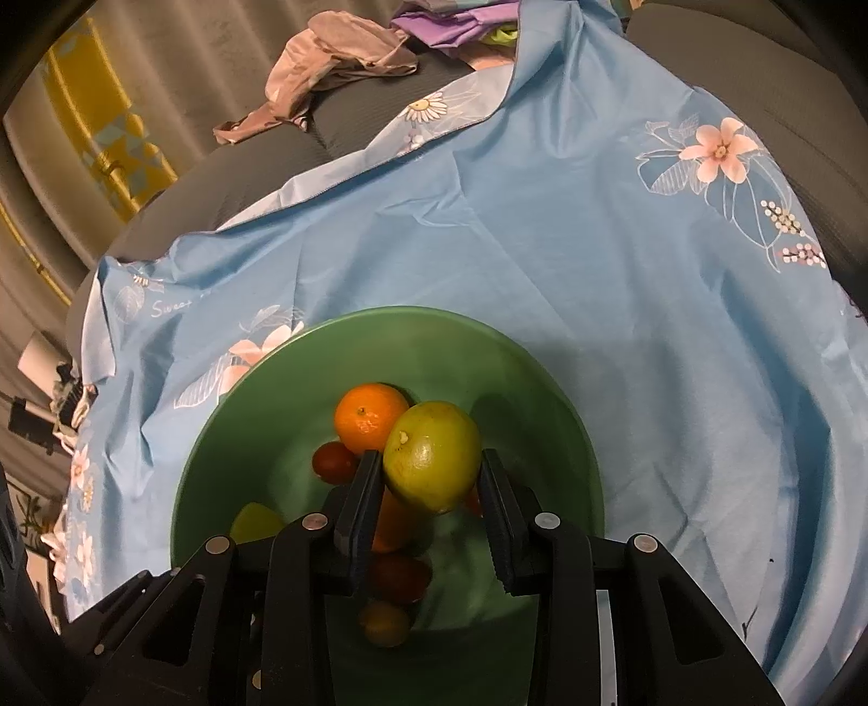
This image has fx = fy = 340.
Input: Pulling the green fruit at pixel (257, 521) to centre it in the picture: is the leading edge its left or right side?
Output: Right
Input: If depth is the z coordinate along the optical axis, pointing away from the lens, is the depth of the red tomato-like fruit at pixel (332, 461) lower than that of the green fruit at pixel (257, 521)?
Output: No
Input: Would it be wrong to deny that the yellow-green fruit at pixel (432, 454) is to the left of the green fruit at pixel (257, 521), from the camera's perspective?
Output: No
